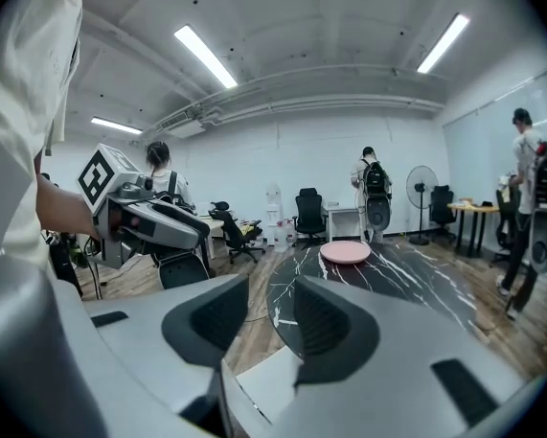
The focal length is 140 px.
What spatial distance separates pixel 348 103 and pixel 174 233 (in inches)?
125.98

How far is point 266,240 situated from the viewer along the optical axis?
3.10 meters

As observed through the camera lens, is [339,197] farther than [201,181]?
No

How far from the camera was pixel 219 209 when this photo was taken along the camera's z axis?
6.516ft

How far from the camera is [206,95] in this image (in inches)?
92.51

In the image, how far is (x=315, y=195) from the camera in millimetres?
2704

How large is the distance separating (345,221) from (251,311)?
2427mm

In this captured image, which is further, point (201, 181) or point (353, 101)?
point (201, 181)

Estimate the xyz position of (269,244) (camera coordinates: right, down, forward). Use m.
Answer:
(-0.078, 0.536, 2.980)

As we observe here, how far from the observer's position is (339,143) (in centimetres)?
254.9

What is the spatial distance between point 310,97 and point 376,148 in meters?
1.64

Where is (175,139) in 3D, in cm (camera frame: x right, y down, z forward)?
(-298.3, -237.9, 351.7)

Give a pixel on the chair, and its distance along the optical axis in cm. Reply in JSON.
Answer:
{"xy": [309, 211], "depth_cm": 272.4}

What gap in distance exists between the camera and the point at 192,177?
3489 mm

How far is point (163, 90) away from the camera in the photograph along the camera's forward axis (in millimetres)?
1903

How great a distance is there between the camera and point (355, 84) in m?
2.10

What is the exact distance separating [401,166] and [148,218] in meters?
3.63
